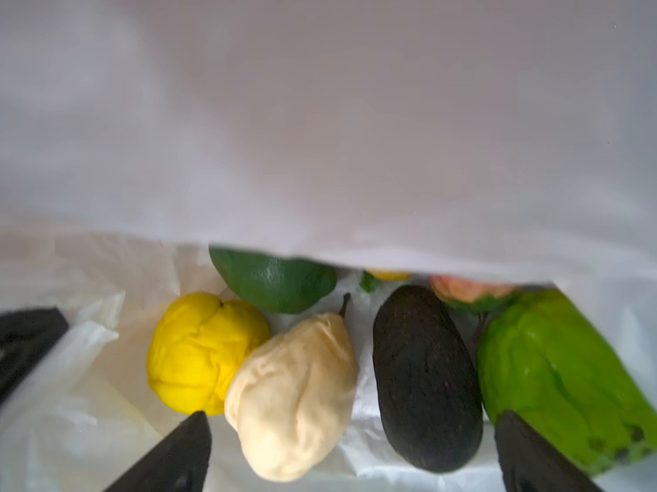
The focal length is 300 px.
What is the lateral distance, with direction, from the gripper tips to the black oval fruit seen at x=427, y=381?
My estimate is 0.032 meters to the right.
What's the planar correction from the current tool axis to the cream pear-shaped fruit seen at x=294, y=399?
It's 0.029 meters to the left and 0.028 meters down in the gripper's frame.
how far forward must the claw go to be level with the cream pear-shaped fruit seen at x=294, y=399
The cream pear-shaped fruit seen at x=294, y=399: 0.034 meters.
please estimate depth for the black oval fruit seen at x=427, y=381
Roughly 0.136 meters from the viewpoint.
